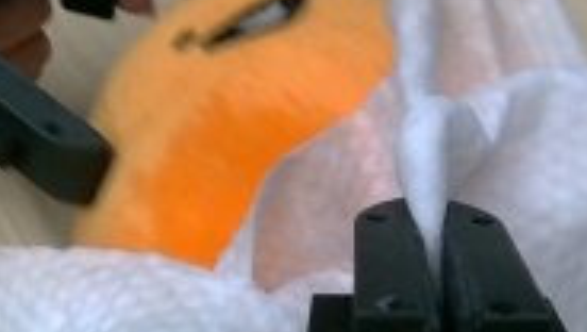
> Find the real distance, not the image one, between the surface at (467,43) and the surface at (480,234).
5.6 centimeters
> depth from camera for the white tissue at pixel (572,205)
10.6 centimeters
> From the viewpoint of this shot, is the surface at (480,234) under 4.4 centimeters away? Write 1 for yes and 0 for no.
0
